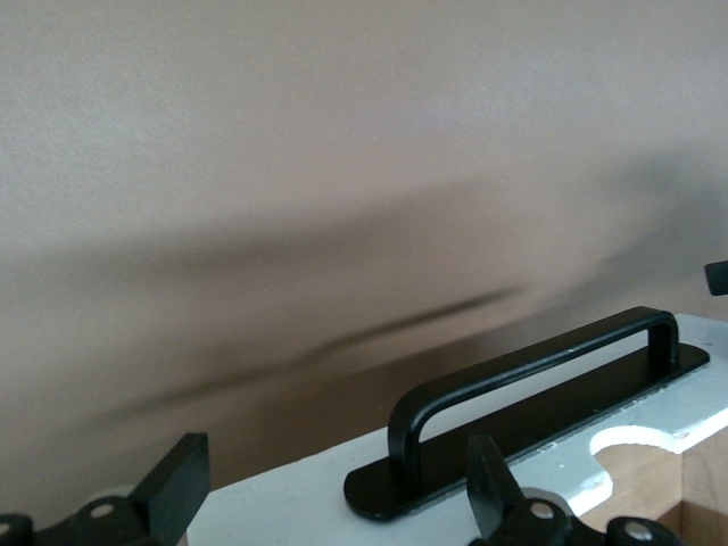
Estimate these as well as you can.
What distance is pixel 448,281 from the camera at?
about 34cm

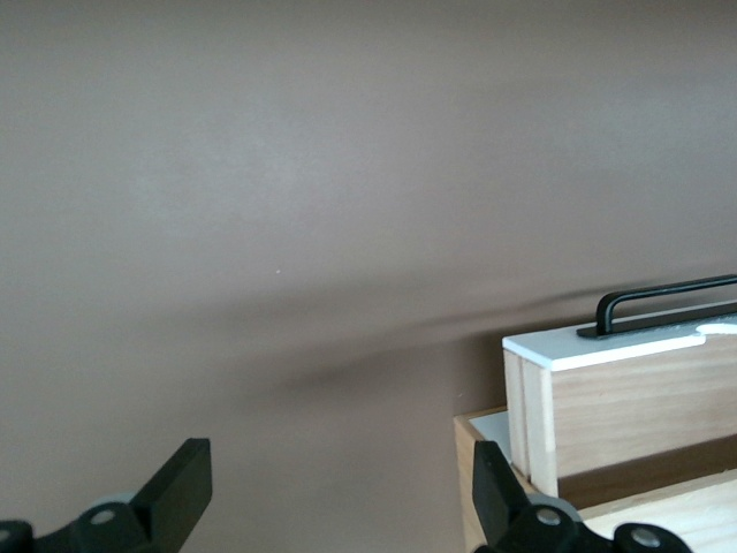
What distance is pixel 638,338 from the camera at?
about 39cm

